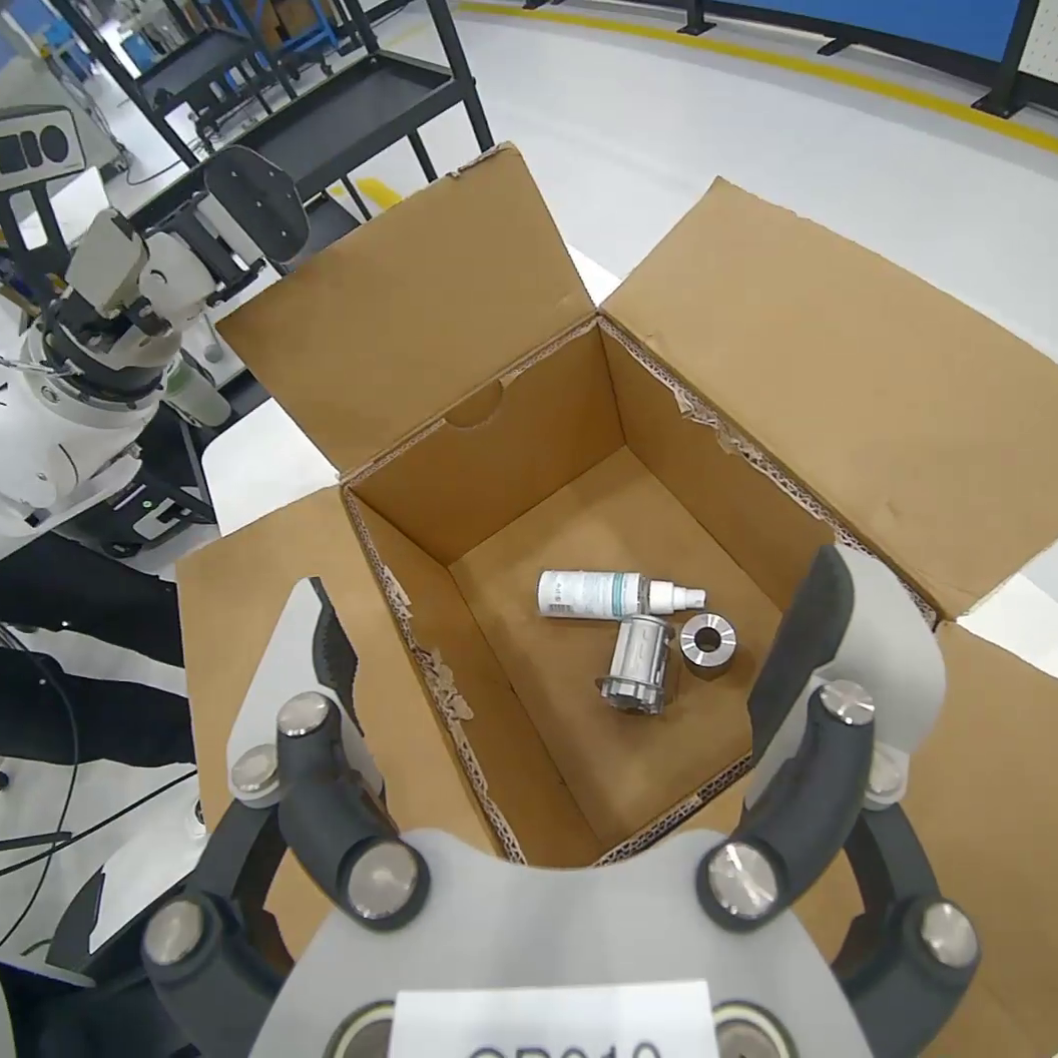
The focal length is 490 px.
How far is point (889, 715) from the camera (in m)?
0.081
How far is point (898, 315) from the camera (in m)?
0.261
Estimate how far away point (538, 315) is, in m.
0.357
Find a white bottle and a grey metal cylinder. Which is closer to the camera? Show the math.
White bottle: at (566, 593), depth ≈ 39.9 cm
Grey metal cylinder: at (633, 684), depth ≈ 34.9 cm
Depths: 34.9 < 39.9
Closer to the camera: grey metal cylinder
